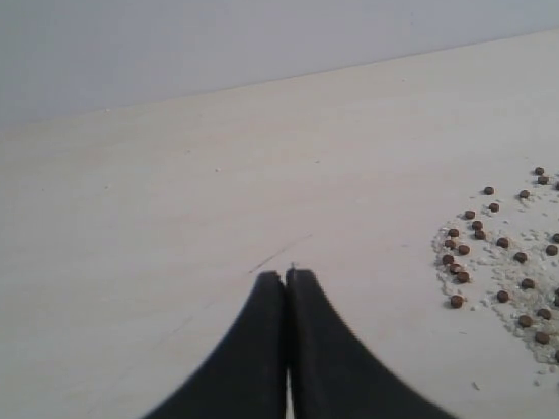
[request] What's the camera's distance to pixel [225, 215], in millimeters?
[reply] 459mm
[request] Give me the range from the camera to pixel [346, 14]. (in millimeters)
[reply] 646mm
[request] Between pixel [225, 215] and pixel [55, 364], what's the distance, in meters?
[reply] 0.179m
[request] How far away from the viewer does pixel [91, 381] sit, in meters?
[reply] 0.339m
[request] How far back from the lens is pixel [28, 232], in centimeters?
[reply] 48.6cm
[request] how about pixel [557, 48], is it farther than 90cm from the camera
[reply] no
